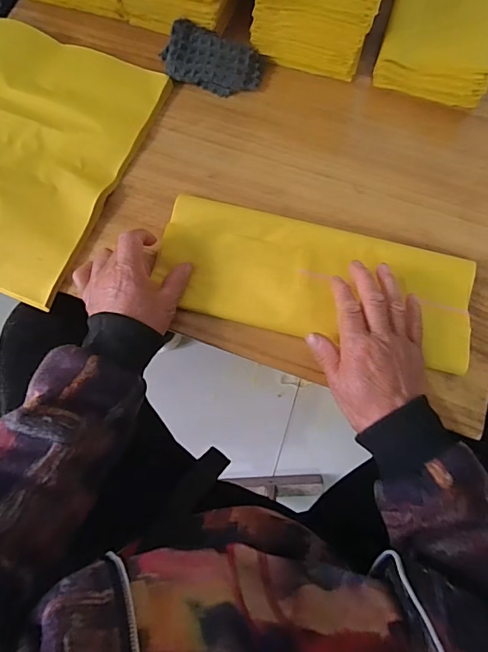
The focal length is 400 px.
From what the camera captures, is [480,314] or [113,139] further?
[113,139]

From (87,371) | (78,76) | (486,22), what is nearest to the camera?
(87,371)

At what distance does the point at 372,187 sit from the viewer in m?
0.43

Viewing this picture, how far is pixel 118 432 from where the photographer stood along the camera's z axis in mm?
361

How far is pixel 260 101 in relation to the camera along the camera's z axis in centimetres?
44.7

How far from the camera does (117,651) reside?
211 mm

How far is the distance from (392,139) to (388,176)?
0.168 feet

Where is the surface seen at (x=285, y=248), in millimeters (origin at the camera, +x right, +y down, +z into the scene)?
(43, -82, 407)

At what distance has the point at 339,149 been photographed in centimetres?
43.7

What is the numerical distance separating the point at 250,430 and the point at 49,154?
0.63 metres

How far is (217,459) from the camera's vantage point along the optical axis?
52.8 centimetres

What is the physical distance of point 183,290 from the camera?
1.339 feet

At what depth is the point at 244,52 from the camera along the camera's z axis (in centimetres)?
43.6

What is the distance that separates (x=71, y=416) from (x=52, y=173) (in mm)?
270

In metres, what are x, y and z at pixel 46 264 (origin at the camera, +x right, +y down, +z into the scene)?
(-0.197, -0.065, 0.416)

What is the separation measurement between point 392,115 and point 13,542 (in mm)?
530

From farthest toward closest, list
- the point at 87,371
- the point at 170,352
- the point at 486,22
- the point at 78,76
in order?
the point at 170,352
the point at 78,76
the point at 486,22
the point at 87,371

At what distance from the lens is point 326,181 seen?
1.403 ft

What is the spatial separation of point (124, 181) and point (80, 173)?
0.05 m

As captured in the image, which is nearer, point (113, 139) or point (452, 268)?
point (452, 268)

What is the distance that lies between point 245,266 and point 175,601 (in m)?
0.27

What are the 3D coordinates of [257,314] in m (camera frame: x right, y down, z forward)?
(0.014, -0.014, 0.402)
